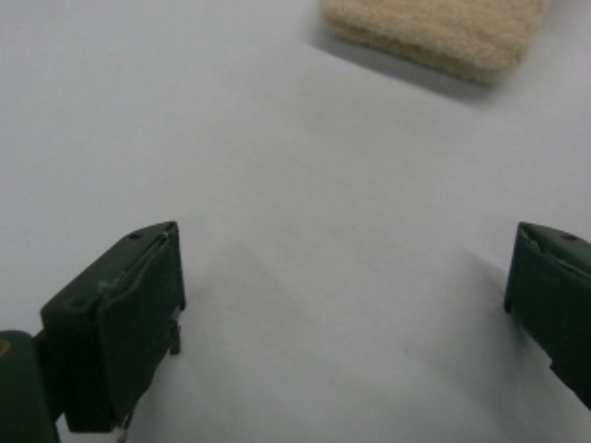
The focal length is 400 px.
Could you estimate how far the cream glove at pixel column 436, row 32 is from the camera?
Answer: Around 12.6 centimeters
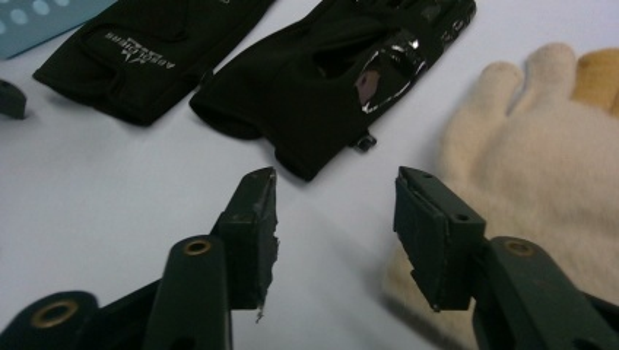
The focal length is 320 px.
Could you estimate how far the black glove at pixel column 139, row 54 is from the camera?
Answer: Around 19.8 centimeters
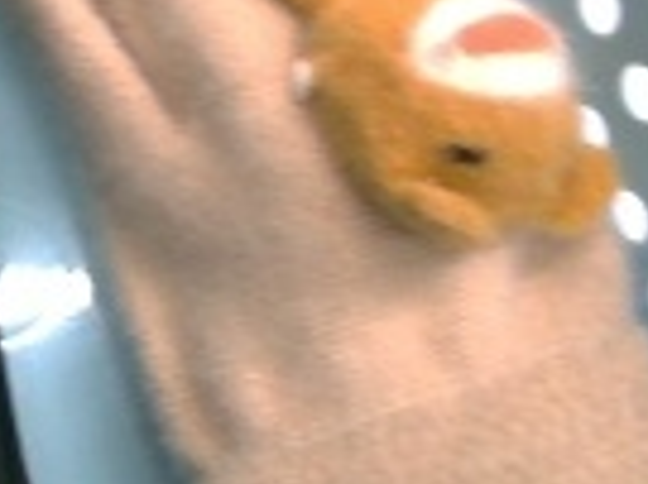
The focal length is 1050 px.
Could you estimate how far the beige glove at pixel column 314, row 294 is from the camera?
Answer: Around 14.9 centimeters
